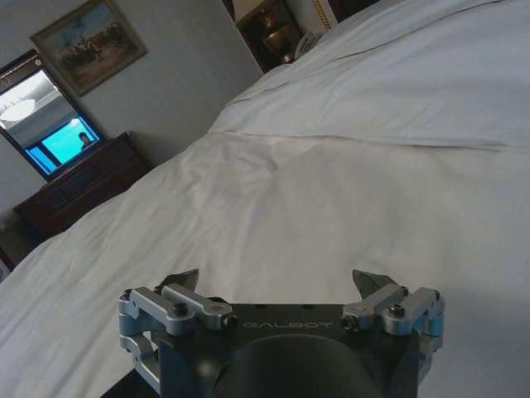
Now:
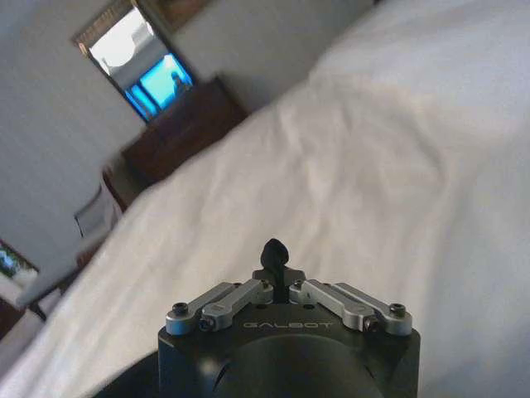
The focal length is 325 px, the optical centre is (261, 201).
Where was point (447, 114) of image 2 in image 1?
[285, 145]
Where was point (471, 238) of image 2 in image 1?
[274, 200]
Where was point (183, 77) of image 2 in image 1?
[91, 137]
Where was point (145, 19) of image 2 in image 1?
[52, 82]
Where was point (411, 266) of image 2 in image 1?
[243, 223]
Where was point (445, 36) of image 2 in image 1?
[280, 96]
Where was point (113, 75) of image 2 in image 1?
[12, 132]
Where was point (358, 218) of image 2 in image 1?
[222, 210]
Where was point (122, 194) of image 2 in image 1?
[12, 253]
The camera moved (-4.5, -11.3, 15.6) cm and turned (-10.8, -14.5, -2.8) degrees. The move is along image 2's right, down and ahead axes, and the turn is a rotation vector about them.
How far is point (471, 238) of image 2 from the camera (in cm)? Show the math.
In image 1: (274, 200)
Lens distortion: small
Corrected for the turn = (274, 200) rotated by (10.8, 14.5, 2.8) degrees = (362, 139)
Shift in x = 362 - 471 = -109 px
Pixels from centre = 362 - 261 = 101 px
Depth = (focal length * move right - pixels from centre * move ahead) / shift = (325 * (-4.5) - 101 * 15.6) / (-109) = (-1462.5 - 1575.6) / (-109) = -3038.1 / (-109) = 27.9 cm
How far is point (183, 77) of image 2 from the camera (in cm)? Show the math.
In image 1: (91, 137)
Lens distortion: small
Corrected for the turn = (91, 137) rotated by (10.8, 14.5, 2.8) degrees = (184, 73)
Shift in y = 73 - 77 = -4 px, too small to triangulate
Estimated depth ~ 308.0 cm
